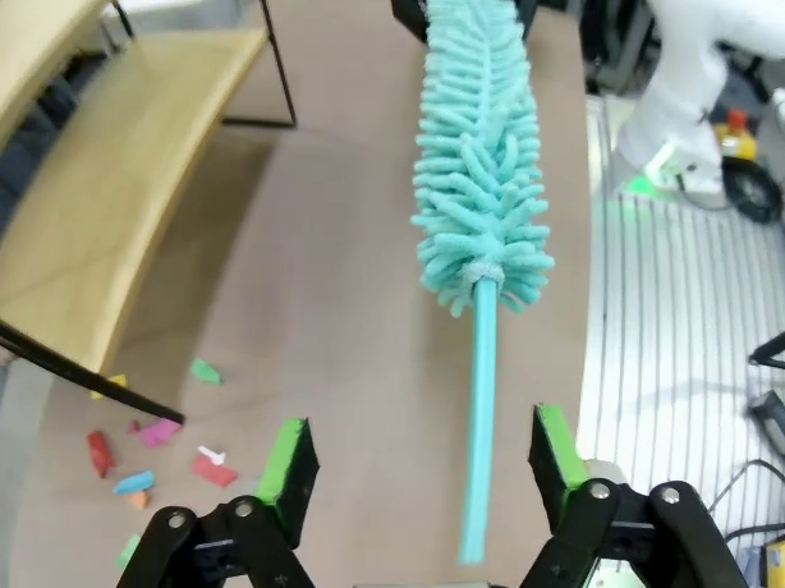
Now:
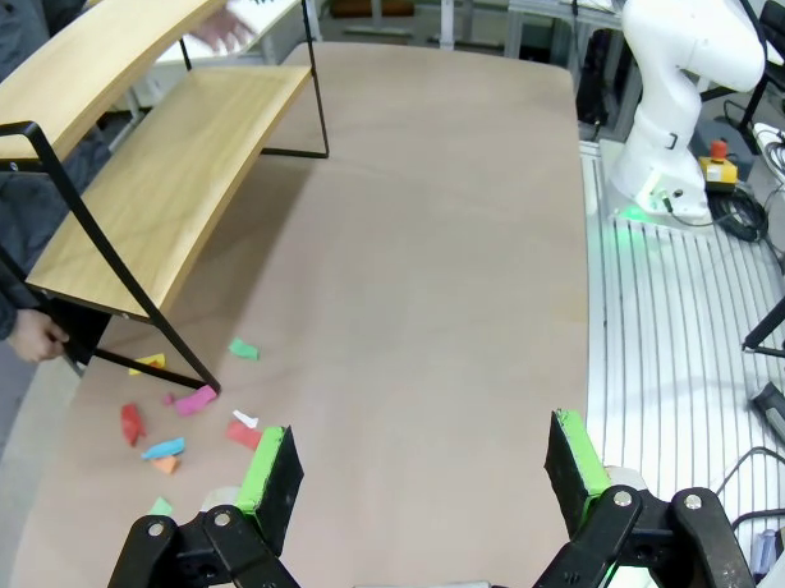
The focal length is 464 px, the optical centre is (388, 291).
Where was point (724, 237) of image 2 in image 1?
[736, 218]
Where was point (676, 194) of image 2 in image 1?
[690, 169]
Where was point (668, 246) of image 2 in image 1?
[676, 226]
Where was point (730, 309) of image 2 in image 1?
[738, 303]
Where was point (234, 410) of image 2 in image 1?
[199, 445]
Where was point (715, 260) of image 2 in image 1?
[725, 244]
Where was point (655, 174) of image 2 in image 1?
[668, 147]
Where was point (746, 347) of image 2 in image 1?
[753, 359]
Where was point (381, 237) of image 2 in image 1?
[357, 231]
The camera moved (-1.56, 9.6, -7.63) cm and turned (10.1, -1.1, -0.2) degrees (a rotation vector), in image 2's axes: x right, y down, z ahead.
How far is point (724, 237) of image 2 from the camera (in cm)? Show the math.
Match in image 1: (736, 218)
Lens distortion: too large to triangulate
Depth by eye: about 77.3 cm
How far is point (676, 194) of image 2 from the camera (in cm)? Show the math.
Match in image 1: (690, 169)
Lens distortion: too large to triangulate
Depth by eye: about 76.8 cm
